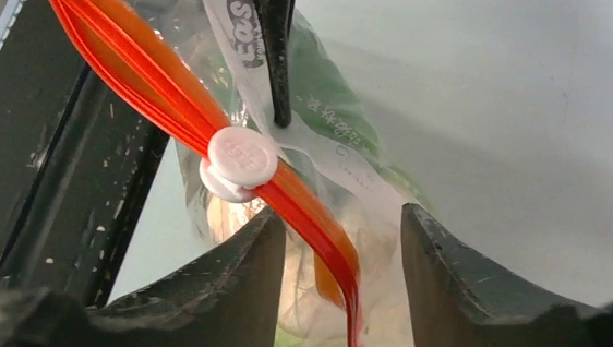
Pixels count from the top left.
Depth estimate for pixel (548, 146), please. Answer: 39.1 cm
Depth estimate for pixel (349, 167), please. Answer: 18.3 cm
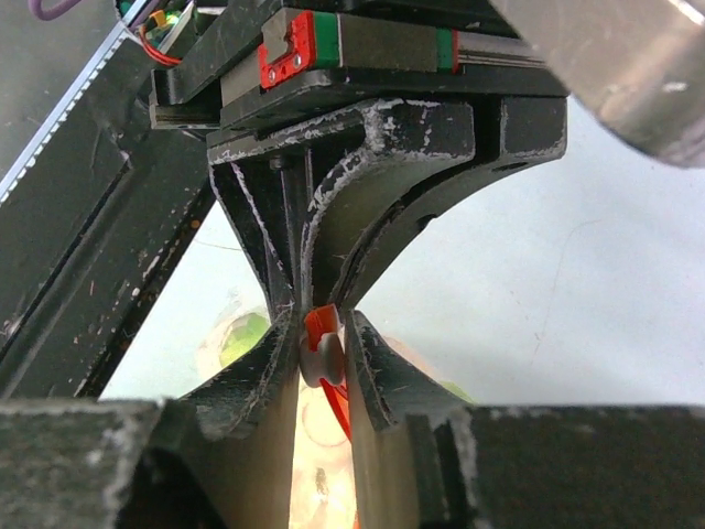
Depth estimate for pixel (553, 105), please. Answer: 9.7 cm
Depth estimate for pixel (172, 377), please. Answer: 34.9 cm
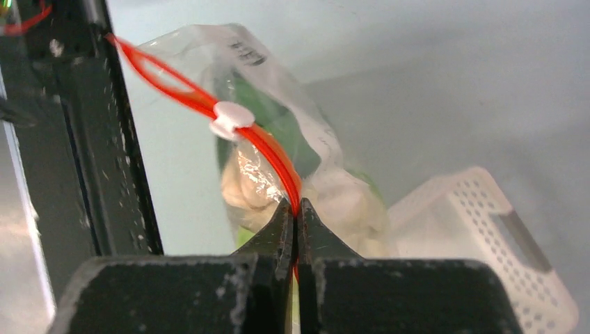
Depth estimate for pixel (522, 111), please. Answer: 41.4 cm
Depth estimate for pixel (21, 145), please. Answer: 35.1 cm
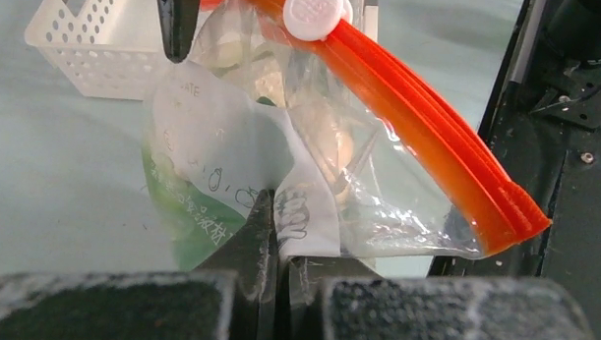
Depth estimate for pixel (127, 35), please. Answer: 45.6 cm
Depth estimate for pixel (511, 211), please. Answer: 8.5 cm
